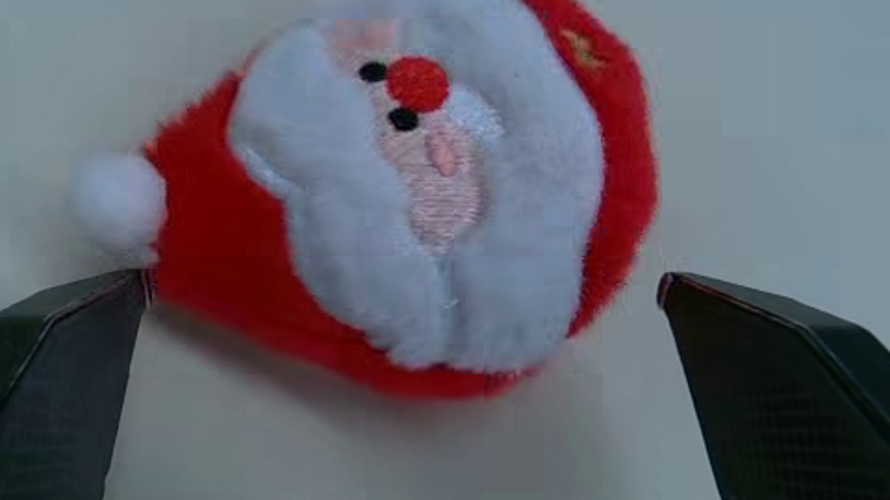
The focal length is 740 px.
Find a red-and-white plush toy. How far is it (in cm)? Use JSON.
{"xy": [408, 199], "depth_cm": 10.4}
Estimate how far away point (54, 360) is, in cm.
7.1
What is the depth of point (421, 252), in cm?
10.1
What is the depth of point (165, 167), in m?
0.109
